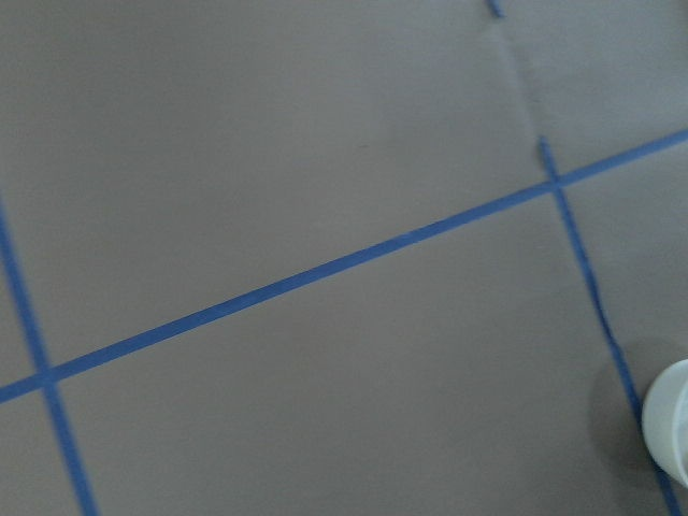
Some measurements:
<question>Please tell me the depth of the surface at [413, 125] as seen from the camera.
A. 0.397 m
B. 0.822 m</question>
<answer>A.</answer>
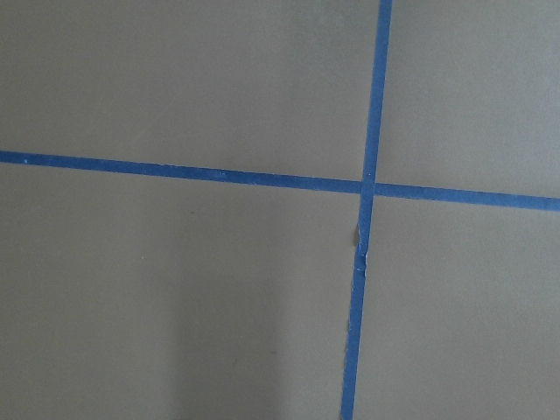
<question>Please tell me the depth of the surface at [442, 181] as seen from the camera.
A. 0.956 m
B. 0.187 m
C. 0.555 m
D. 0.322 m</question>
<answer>D.</answer>
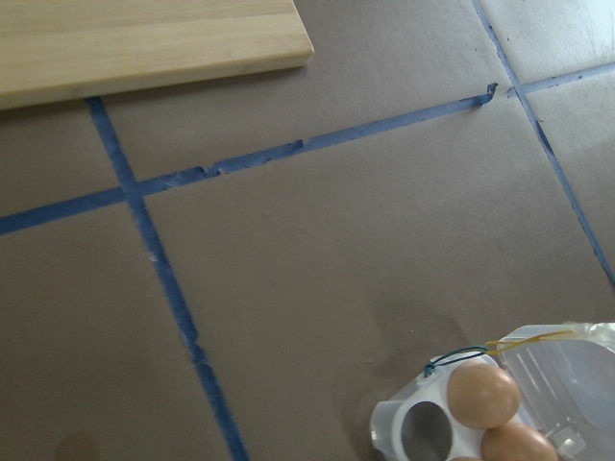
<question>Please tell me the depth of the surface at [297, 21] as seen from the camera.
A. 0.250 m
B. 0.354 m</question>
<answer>B.</answer>
